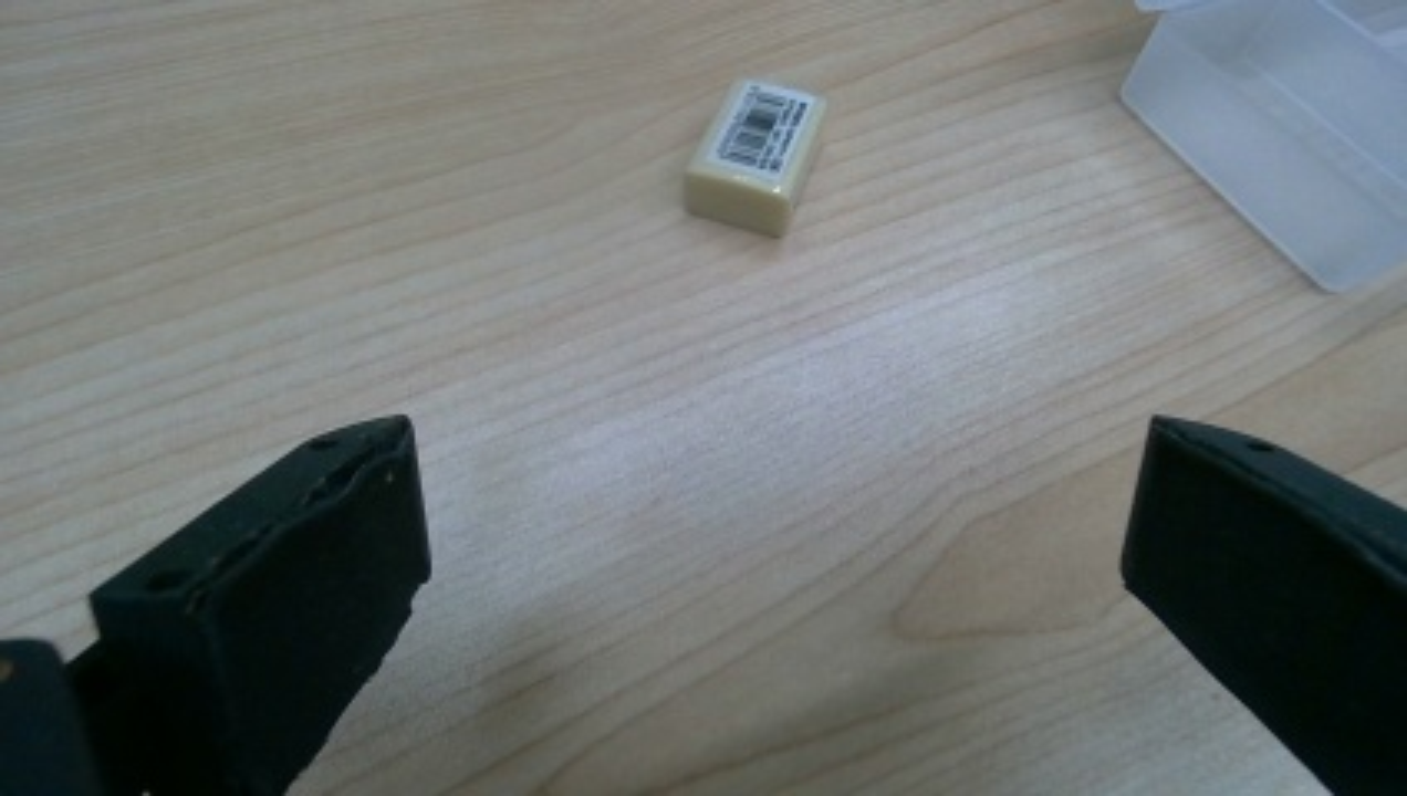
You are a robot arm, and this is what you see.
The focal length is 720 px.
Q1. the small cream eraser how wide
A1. 2.3 centimeters

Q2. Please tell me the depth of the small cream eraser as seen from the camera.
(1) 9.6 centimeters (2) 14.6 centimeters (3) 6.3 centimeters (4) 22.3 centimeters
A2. 2

